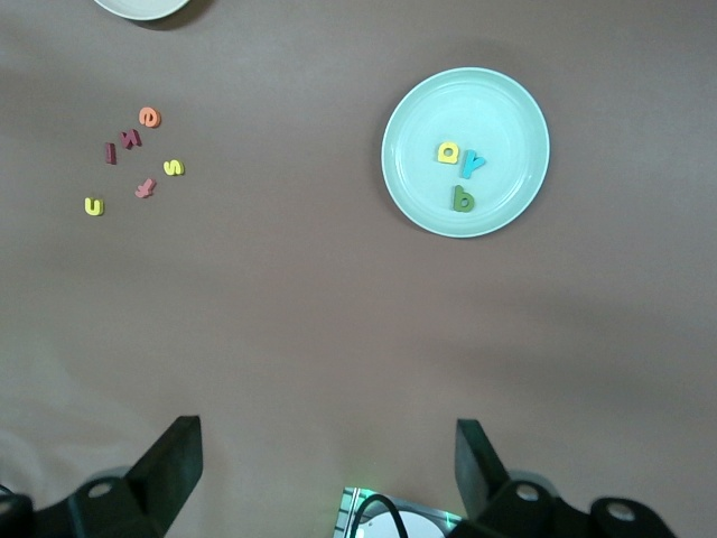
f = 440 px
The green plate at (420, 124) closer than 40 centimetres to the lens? No.
